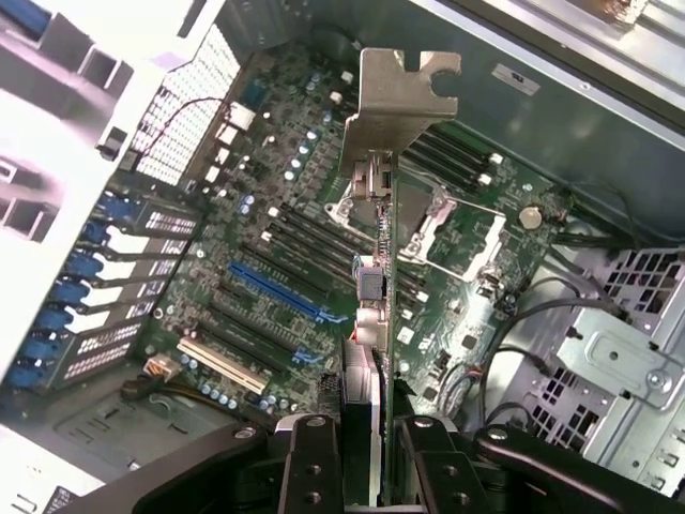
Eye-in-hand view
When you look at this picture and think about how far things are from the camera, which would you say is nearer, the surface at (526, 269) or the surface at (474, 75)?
The surface at (474, 75)

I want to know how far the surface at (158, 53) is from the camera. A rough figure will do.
24 centimetres

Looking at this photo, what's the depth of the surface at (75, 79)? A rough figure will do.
40 centimetres

